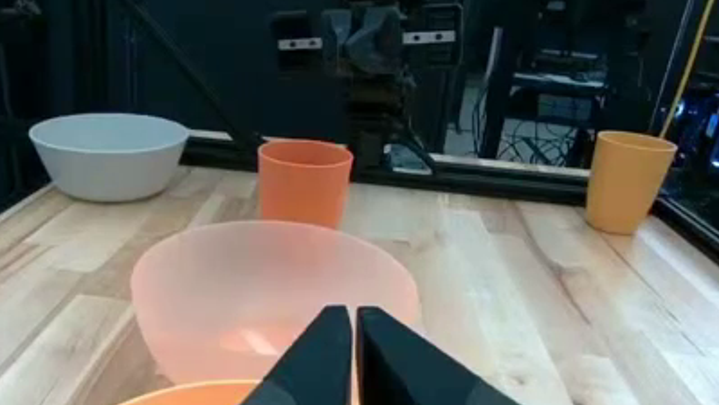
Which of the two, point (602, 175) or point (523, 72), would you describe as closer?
point (602, 175)

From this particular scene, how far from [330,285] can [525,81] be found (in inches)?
97.34

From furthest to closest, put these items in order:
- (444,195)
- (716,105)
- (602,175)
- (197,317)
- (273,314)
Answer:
(716,105) → (444,195) → (602,175) → (273,314) → (197,317)

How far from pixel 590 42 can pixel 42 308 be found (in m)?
2.637

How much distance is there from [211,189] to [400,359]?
0.622 meters

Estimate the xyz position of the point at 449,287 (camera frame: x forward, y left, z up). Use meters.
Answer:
(0.513, -0.076, -0.074)

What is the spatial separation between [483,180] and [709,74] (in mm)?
2511

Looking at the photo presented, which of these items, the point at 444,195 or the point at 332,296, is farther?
the point at 444,195

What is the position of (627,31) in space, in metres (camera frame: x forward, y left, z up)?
(2.589, -1.104, 0.709)

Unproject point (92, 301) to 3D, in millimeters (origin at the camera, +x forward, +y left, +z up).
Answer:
(418, 202, -75)

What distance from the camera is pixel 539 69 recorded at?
2.693 m

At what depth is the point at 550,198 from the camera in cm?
77.5

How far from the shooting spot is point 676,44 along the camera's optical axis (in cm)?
254.5

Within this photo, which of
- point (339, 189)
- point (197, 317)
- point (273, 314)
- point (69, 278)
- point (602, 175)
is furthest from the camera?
point (602, 175)

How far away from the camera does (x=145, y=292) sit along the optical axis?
12.85 inches

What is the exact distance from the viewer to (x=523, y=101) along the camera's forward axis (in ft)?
8.943

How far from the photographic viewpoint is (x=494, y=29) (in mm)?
2654

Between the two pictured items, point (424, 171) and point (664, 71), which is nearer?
point (424, 171)

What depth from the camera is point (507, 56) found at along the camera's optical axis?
2.664 m

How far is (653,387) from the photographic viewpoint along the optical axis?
16.14 inches

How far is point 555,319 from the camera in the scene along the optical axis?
0.482 metres

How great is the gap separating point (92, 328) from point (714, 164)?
10.845ft

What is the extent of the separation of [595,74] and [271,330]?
2.586 meters
